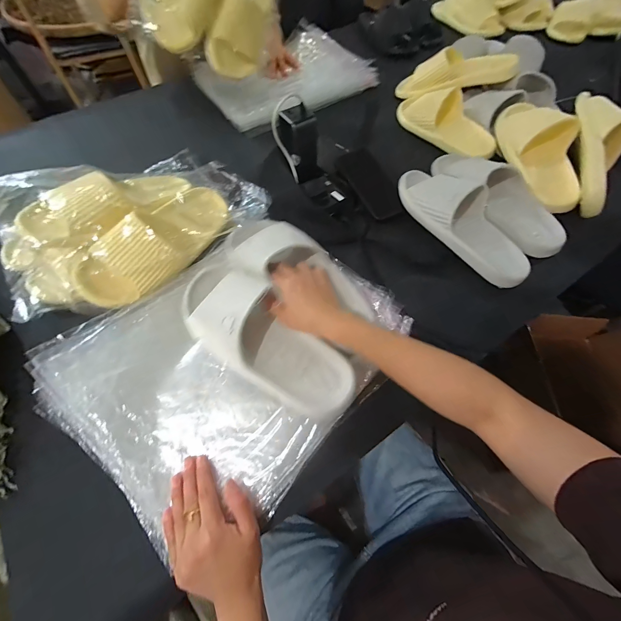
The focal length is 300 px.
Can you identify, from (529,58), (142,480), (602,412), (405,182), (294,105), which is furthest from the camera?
(602,412)

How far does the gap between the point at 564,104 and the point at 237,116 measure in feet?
2.408

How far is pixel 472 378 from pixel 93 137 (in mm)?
975

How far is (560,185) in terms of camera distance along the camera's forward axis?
0.569m

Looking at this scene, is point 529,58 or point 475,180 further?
point 529,58

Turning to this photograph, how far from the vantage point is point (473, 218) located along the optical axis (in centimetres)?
51.3

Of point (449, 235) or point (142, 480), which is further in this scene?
point (449, 235)

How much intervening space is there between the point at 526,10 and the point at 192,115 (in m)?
1.076

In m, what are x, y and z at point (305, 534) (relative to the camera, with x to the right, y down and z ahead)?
(-0.010, 0.429, 0.568)

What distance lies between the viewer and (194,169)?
61.7 centimetres

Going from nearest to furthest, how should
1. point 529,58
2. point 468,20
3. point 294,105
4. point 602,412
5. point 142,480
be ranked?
1. point 142,480
2. point 294,105
3. point 529,58
4. point 602,412
5. point 468,20

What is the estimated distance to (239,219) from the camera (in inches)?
20.75

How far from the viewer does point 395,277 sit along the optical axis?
491 millimetres

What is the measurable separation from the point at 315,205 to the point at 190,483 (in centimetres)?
44.4

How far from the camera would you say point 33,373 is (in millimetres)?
354

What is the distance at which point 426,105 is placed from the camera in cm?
65.9

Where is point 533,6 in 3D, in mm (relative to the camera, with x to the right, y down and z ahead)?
(688, -939, 913)

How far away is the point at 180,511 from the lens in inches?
12.85

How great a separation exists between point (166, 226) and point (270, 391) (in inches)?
11.87

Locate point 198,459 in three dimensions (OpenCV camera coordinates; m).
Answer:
(-0.135, 0.180, 0.356)

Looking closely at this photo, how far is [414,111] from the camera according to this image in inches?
26.79

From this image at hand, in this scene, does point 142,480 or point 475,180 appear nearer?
point 142,480

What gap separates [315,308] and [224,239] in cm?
22.9
